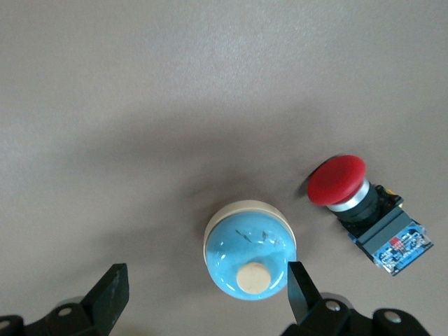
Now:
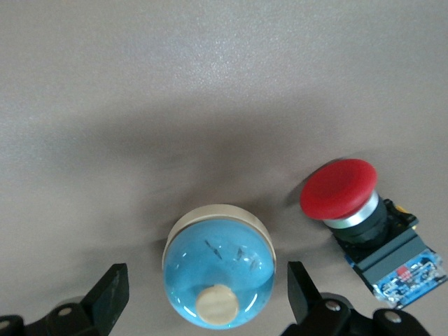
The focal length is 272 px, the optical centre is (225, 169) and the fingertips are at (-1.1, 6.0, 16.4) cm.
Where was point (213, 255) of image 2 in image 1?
[244, 240]
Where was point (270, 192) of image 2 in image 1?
[282, 187]
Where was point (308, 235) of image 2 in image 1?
[317, 220]
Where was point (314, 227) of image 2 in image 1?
[321, 213]
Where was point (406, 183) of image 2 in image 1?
[393, 171]
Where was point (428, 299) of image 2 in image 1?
[419, 262]
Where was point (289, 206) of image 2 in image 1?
[299, 198]
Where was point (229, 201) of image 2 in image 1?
[250, 196]
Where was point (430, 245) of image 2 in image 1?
[415, 218]
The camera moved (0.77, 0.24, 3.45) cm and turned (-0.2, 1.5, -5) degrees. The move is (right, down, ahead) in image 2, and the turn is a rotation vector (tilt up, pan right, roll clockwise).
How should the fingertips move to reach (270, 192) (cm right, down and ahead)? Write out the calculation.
Match in image 1: (282, 187)
Lens distortion: small
Without the rotation = (282, 187) rotated by (0.2, -1.5, 5) degrees = (273, 191)
Disparity in x = 273 - 270 = 3 px, too small to triangulate
Depth by eye: about 14.7 cm
Right of the camera = (x - centre x) * depth / focal length = (270 - 225) * 14.7 / 272 = 2.4 cm
Down from the camera = (y - centre y) * depth / focal length = (192 - 169) * 14.7 / 272 = 1.2 cm
From the fingertips = (right, down, depth) - fingertips = (2.4, 1.2, 14.7) - (-1.1, 6.0, 16.4) = (3.5, -4.8, -1.7) cm
Between the fingers? no
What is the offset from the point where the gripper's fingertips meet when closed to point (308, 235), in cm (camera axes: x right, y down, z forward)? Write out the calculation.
Match in image 1: (317, 220)
Lens distortion: small
Without the rotation = (317, 220) rotated by (0.2, -1.5, 5) degrees = (304, 226)
Disparity in y = 226 - 235 = -9 px, too small to triangulate
Depth by eye: about 15.4 cm
Right of the camera = (x - centre x) * depth / focal length = (308 - 225) * 15.4 / 272 = 4.7 cm
Down from the camera = (y - centre y) * depth / focal length = (235 - 169) * 15.4 / 272 = 3.7 cm
From the fingertips = (right, down, depth) - fingertips = (4.7, 3.7, 15.4) - (-1.1, 6.0, 16.4) = (5.8, -2.3, -1.0) cm
Between the fingers? no
